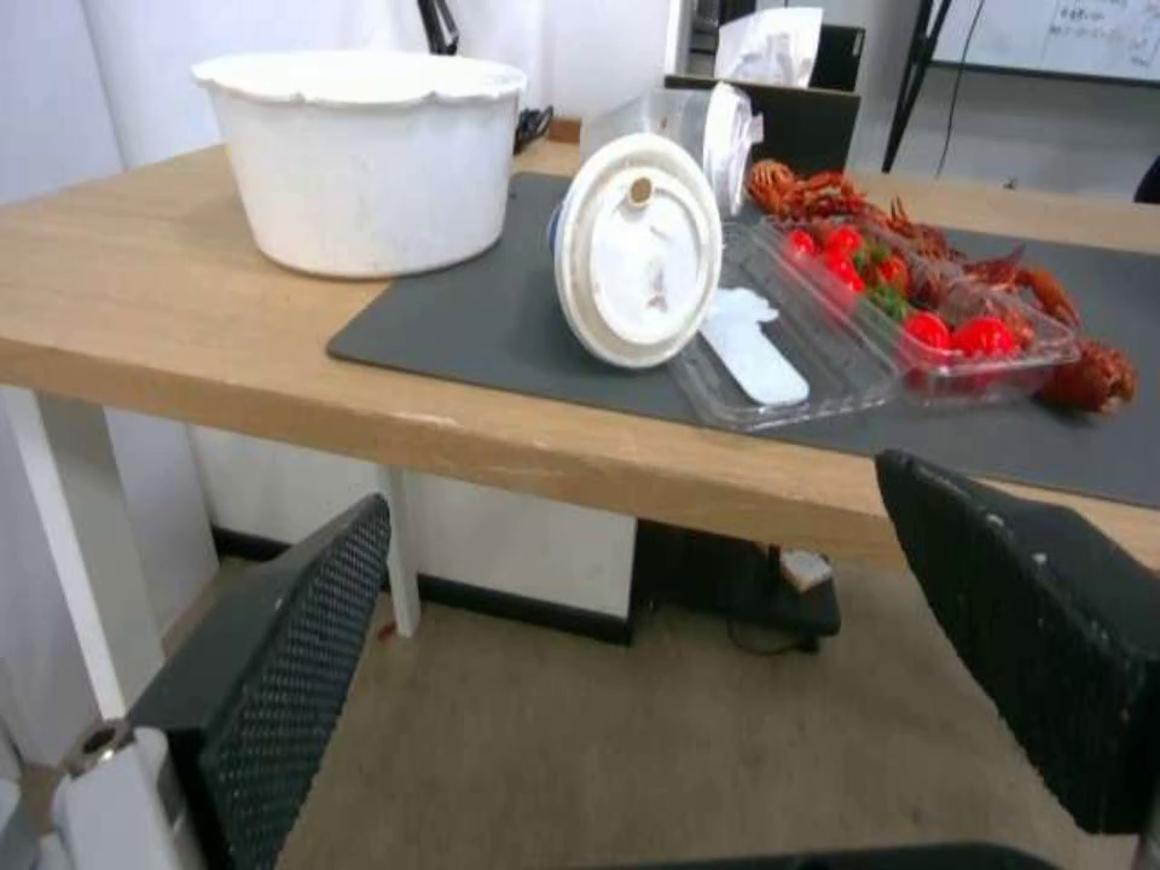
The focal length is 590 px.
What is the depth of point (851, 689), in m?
1.128
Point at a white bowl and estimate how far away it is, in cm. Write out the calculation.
Pixel: (369, 155)
Opposite edges: (232, 164), (510, 164)
Apparent span = 510 - 232 = 278 px
Actual span ≈ 18.3 cm
Distance = focal length · actual span / apparent span = 590 · 18.3 / 278 = 38.8 cm
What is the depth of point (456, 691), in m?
1.065
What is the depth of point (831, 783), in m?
0.988
